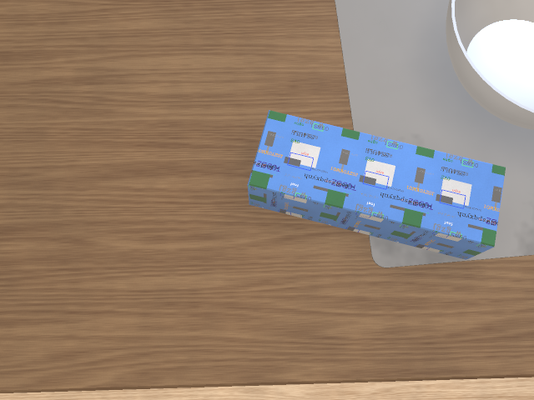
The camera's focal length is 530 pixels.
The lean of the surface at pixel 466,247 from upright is 0°.
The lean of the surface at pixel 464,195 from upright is 90°.
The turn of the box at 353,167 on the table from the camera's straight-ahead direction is 77°.
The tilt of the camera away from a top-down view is 16°.
